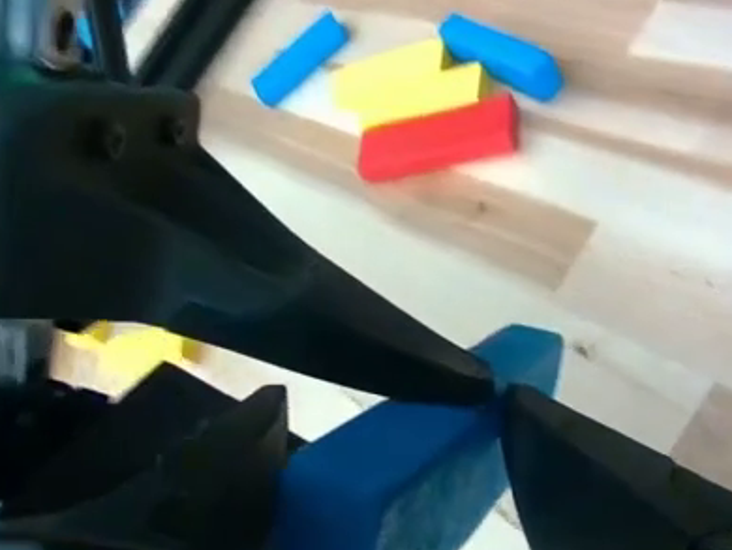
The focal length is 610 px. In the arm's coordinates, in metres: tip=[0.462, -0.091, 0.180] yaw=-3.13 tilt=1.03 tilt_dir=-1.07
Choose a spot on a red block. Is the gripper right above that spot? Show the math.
Red block: at (421, 145)
Going straight down, the gripper lands at: (393, 408)
Offset right in the picture ≈ -0.061 m, after correcting for the viewing angle (in raw pixels, the point is right of the landing spot)
Offset up in the picture ≈ 0.202 m
Picture right, in the arm's axes = (cos(yaw), sin(yaw)) = (cos(-3.13), sin(-3.13)) = (-1.000, -0.012)
Picture up, in the arm's axes = (-sin(yaw), cos(yaw)) = (0.012, -1.000)
Move = offset right × picture right + offset up × picture up = -0.061 × (-1.000, -0.012) + 0.202 × (0.012, -1.000) = (0.063, -0.201) m
Target = tip + move = (0.462, -0.091) + (0.063, -0.201) = (0.525, -0.292) m
Distance to move = √(0.063² + (-0.201)²) = 0.211 m
Lined up (within 0.02 m)? 0.211 ≥ 0.02, so no
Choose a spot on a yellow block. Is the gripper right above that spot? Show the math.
Yellow block: at (363, 79)
Going straight down, the gripper lands at: (393, 408)
Offset right in the picture ≈ -0.093 m
Offset up in the picture ≈ 0.271 m
Picture right, in the arm's axes = (cos(yaw), sin(yaw)) = (cos(-3.13), sin(-3.13)) = (-1.000, -0.012)
Picture up, in the arm's axes = (-sin(yaw), cos(yaw)) = (0.012, -1.000)
Move = offset right × picture right + offset up × picture up = -0.093 × (-1.000, -0.012) + 0.271 × (0.012, -1.000) = (0.096, -0.270) m
Target = tip + move = (0.462, -0.091) + (0.096, -0.270) = (0.558, -0.361) m
Distance to move = √(0.096² + (-0.270)²) = 0.287 m
Lined up (within 0.02 m)? 0.287 ≥ 0.02, so no
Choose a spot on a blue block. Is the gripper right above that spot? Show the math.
Blue block: at (318, 44)
Going straight down, the gripper lands at: (393, 408)
Offset right in the picture ≈ -0.129 m
Offset up in the picture ≈ 0.332 m
Picture right, in the arm's axes = (cos(yaw), sin(yaw)) = (cos(-3.13), sin(-3.13)) = (-1.000, -0.012)
Picture up, in the arm's axes = (-sin(yaw), cos(yaw)) = (0.012, -1.000)
Move = offset right × picture right + offset up × picture up = -0.129 × (-1.000, -0.012) + 0.332 × (0.012, -1.000) = (0.133, -0.330) m
Target = tip + move = (0.462, -0.091) + (0.133, -0.330) = (0.595, -0.421) m
Distance to move = √(0.133² + (-0.330)²) = 0.356 m
Lined up (within 0.02 m)? 0.356 ≥ 0.02, so no
